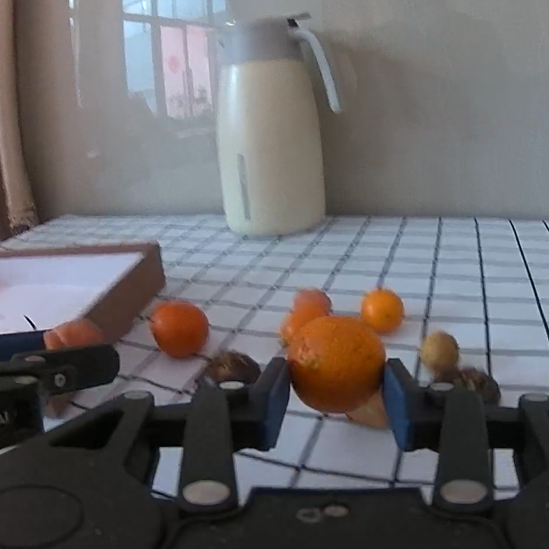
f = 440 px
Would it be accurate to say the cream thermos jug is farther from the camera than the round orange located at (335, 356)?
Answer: yes
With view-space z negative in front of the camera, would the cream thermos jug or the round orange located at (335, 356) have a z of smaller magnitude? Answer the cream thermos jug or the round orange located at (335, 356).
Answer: the round orange
